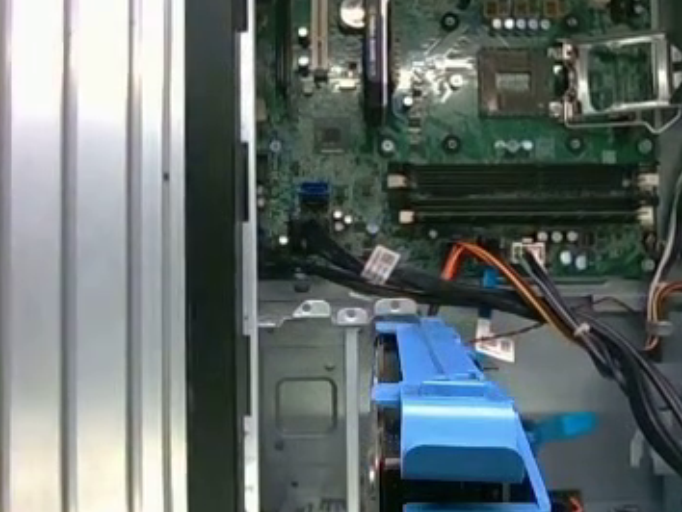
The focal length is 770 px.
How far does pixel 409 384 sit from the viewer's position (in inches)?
5.28

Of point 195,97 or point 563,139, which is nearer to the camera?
point 195,97

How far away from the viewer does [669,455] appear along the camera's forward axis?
1.117 feet

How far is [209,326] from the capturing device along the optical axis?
0.30 m

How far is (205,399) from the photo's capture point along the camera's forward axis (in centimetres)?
29.6

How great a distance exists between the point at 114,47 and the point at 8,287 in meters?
0.16

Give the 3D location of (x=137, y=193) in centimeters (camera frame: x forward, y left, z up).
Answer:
(48.0, 12.5, 3.8)

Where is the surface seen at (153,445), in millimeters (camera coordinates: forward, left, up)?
(471, 114, -116)

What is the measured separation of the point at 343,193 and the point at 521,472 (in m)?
0.36

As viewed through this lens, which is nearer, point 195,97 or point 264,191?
point 195,97

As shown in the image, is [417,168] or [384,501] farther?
[417,168]

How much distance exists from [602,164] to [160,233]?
0.27 m

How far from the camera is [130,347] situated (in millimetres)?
478

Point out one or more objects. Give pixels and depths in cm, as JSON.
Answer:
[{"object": "carrier", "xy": [459, 511], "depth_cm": 10.4}]

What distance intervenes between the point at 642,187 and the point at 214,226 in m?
0.27

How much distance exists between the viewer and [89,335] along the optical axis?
18.74 inches

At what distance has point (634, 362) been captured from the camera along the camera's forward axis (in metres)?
0.38

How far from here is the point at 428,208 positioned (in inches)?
17.41
